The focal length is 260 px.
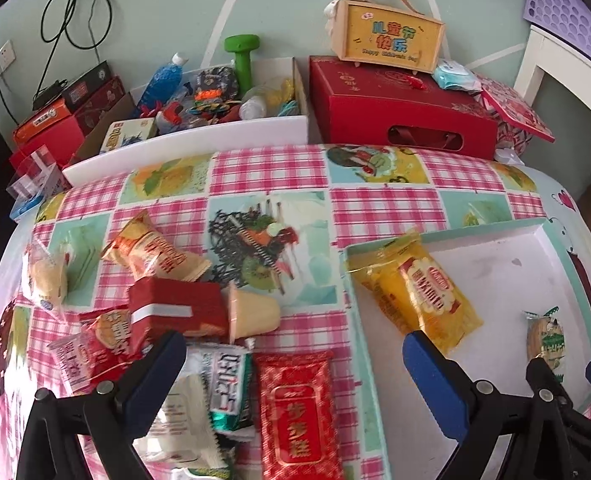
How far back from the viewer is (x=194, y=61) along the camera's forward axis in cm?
46.1

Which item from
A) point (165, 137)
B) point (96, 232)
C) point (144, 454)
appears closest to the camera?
point (144, 454)

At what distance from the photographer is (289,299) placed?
0.696 ft

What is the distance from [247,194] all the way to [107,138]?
362 mm

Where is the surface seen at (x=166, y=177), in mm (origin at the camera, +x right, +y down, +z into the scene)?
(-154, -78, 277)

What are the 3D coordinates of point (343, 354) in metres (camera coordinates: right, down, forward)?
(0.038, 0.088, 0.184)

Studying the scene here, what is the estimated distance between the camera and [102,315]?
0.474 feet

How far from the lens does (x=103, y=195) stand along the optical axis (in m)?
0.268

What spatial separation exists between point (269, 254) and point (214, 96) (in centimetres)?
38.5

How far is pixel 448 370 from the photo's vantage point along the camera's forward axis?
0.072 metres

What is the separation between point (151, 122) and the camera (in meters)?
0.396

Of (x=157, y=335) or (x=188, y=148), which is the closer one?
(x=157, y=335)

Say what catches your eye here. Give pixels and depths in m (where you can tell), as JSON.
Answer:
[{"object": "yellow carry case", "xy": [391, 36]}, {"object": "green-edged round biscuit packet", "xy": [545, 340]}, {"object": "yellow bread packet", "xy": [425, 298], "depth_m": 0.155}, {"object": "red gift box", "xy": [399, 108], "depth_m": 0.340}, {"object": "orange packet", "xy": [159, 256], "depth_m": 0.189}, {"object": "cream cup", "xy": [252, 315], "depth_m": 0.173}]

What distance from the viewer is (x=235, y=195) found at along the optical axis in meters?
0.261

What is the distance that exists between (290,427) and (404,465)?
96 millimetres

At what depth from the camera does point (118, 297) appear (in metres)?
0.209

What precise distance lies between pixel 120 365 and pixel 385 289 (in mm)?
203

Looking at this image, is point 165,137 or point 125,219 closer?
point 125,219
